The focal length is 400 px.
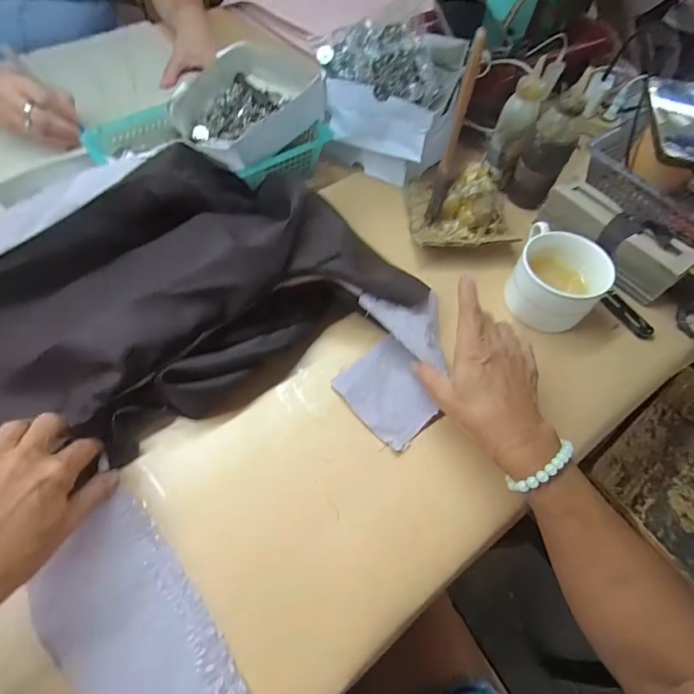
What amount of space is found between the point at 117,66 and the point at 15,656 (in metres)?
0.768

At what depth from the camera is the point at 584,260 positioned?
1.359 ft

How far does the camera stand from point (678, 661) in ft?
0.815

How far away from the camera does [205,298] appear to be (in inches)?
13.25

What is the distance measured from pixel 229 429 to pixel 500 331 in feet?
0.839

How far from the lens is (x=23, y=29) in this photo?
0.633m

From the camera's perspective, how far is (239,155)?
43.6 cm

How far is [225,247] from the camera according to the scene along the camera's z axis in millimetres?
331

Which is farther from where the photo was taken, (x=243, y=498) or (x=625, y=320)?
(x=625, y=320)

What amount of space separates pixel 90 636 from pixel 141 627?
32 millimetres

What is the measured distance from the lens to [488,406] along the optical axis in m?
0.302

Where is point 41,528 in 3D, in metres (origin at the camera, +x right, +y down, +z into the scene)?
(-0.185, 0.110, 0.244)

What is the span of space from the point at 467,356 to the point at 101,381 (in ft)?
0.954

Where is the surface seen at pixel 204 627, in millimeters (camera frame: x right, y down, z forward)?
(-102, 200, 287)

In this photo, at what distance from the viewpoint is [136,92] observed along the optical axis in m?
0.611

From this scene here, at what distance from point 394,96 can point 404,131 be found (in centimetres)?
3.7

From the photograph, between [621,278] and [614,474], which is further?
[614,474]

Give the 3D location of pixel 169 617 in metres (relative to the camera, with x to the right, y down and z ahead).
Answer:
(-0.126, 0.193, 0.287)

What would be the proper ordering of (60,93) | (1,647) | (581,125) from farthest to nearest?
(581,125) → (60,93) → (1,647)

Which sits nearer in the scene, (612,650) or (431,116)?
(612,650)

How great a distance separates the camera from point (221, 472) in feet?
1.170

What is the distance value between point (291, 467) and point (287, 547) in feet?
0.219

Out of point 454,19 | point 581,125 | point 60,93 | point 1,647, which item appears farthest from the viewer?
point 454,19
